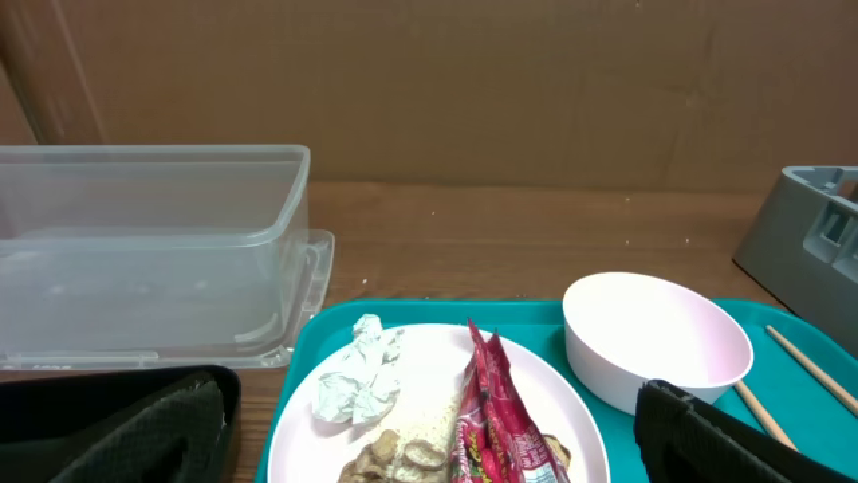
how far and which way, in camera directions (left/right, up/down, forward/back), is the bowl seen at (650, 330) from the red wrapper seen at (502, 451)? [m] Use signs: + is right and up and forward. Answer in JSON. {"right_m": 0.138, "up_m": 0.036, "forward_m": 0.122}
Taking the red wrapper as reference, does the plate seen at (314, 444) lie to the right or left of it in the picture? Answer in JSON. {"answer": "left"}
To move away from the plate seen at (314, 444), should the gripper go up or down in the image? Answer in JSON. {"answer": "up"}
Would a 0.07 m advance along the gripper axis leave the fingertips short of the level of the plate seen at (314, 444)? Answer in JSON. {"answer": true}
